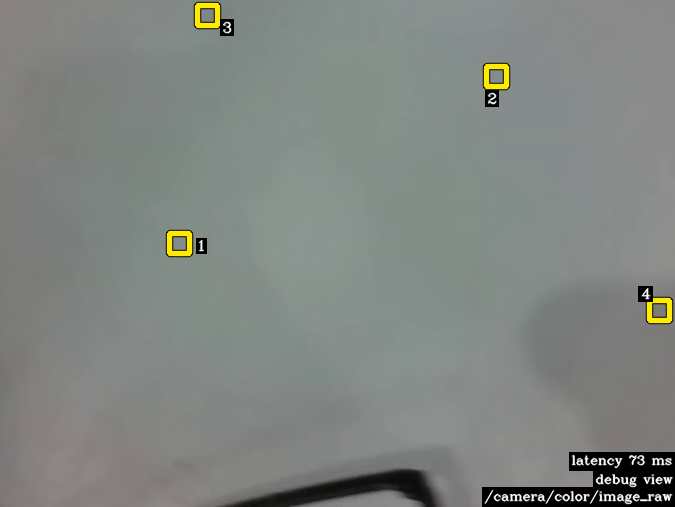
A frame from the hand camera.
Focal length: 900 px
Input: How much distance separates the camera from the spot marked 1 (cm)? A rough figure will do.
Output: 33
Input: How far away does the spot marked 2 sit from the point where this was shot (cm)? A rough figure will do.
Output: 35
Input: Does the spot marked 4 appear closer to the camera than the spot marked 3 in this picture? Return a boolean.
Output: True
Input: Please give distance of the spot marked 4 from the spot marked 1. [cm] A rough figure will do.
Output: 17
